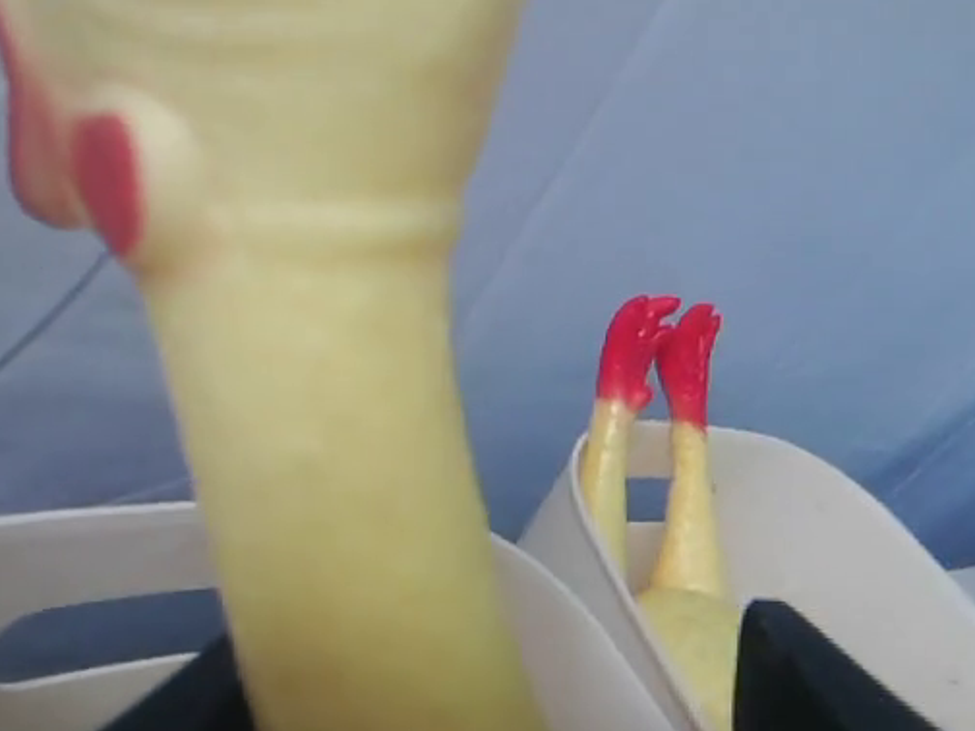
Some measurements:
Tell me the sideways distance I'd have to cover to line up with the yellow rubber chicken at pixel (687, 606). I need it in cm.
right: 5 cm
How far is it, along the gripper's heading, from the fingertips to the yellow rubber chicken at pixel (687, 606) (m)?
approx. 0.17 m
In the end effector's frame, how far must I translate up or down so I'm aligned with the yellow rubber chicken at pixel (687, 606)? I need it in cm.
down: 10 cm
